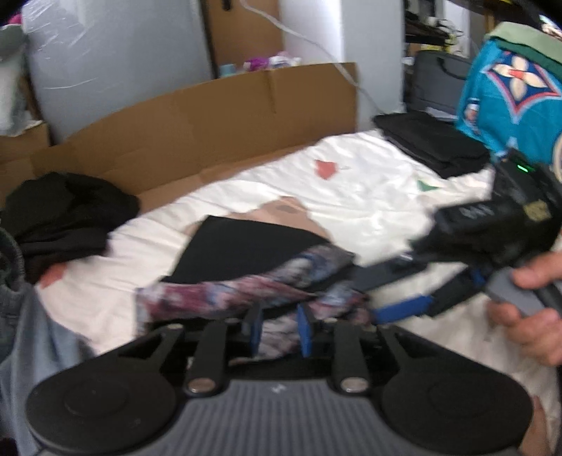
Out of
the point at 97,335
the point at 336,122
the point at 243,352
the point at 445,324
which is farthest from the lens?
the point at 336,122

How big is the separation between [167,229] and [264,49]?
2.365 feet

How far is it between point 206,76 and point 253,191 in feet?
1.136

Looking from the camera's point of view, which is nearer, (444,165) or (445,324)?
(445,324)

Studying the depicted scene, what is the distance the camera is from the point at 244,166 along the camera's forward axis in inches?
23.70

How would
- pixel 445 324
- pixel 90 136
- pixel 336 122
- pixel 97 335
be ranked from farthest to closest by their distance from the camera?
pixel 336 122, pixel 90 136, pixel 97 335, pixel 445 324

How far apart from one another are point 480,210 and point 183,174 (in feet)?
2.053

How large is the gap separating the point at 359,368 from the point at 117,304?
0.365m

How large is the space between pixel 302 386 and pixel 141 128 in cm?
62.6

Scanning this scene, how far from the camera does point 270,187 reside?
476 mm

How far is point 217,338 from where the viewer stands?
0.081 metres

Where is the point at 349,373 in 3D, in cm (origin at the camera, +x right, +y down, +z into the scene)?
(1.9, 3.4, 6.1)

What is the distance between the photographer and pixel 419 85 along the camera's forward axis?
828 mm

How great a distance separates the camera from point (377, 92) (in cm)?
60.6

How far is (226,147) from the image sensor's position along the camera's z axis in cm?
59.6

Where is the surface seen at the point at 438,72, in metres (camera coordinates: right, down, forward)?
(0.665, -0.723, 0.736)

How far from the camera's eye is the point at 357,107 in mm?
619

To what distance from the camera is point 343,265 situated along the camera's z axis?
0.777 feet

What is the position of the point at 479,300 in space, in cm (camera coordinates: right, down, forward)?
(26.3, 7.1, 25.8)

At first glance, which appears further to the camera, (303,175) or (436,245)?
(303,175)

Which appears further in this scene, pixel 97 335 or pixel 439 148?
pixel 439 148

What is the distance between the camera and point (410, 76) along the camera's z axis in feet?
2.840

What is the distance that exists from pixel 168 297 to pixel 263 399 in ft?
0.535
